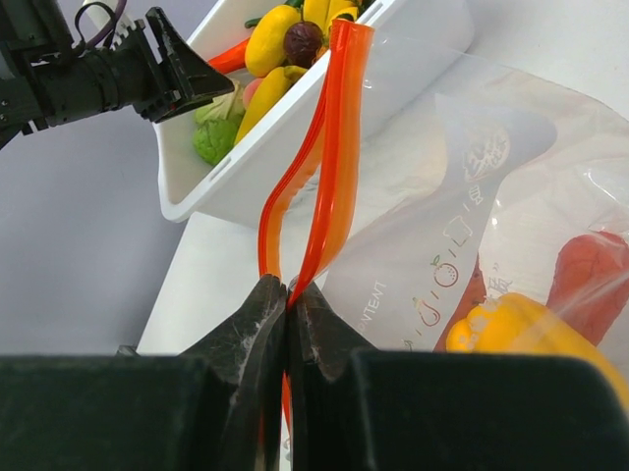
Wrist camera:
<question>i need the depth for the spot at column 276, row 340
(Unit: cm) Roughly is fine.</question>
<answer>Somewhere near 11 centimeters.</answer>
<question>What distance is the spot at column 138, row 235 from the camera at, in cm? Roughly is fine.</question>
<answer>The depth is 74 centimeters.</answer>
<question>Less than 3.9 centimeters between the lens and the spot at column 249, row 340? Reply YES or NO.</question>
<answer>NO</answer>
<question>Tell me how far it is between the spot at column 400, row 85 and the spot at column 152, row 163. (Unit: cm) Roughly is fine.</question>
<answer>46 centimeters</answer>
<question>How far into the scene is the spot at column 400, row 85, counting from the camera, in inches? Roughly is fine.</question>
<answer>Estimated at 18 inches.</answer>
